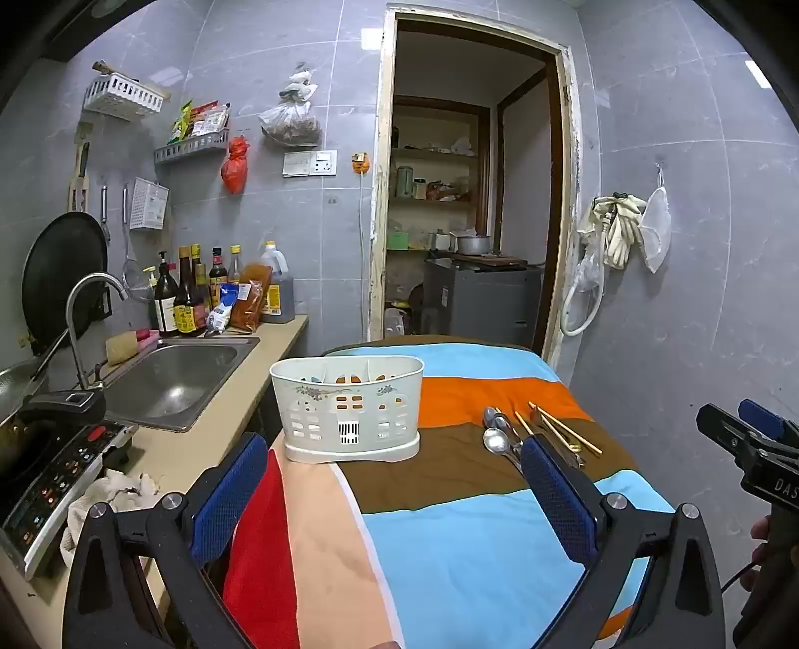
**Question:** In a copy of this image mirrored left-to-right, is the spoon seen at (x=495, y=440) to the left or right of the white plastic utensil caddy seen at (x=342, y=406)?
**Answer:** Left.

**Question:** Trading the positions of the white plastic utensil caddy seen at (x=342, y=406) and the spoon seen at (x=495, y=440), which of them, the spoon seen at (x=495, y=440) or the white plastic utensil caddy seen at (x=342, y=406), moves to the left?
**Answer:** The spoon.

